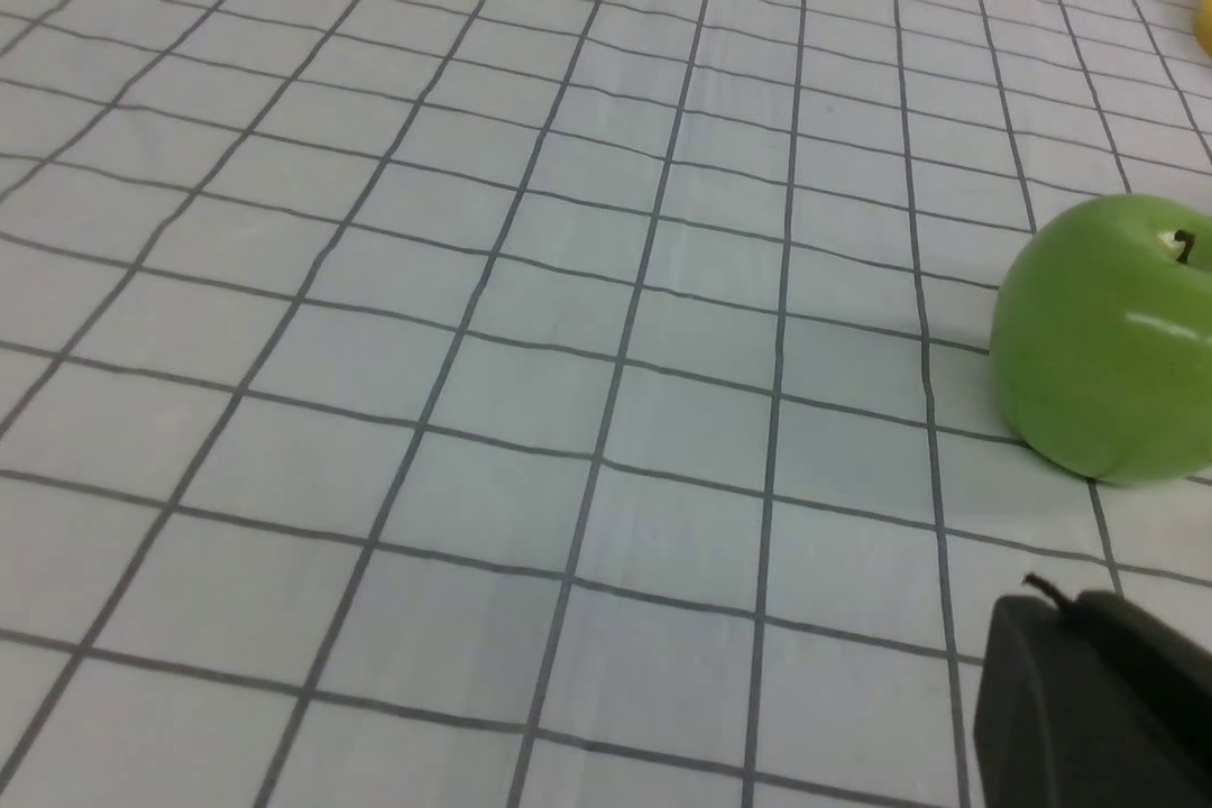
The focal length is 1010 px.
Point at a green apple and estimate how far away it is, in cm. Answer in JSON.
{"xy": [1149, 312], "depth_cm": 25.8}
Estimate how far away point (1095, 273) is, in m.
0.265
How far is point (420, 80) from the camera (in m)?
0.388
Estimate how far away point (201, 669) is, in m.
0.211
